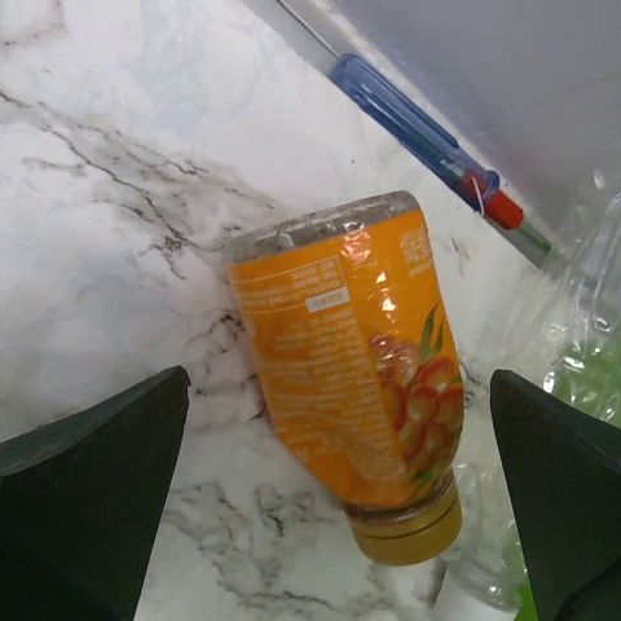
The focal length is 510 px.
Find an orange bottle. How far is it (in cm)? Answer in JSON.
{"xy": [338, 294], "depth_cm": 13.1}
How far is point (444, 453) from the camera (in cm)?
15.2
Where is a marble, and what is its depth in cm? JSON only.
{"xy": [122, 135], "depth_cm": 15.9}
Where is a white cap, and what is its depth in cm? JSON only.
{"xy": [450, 600], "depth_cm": 20.4}
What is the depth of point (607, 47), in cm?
18.4
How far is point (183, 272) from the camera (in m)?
0.17
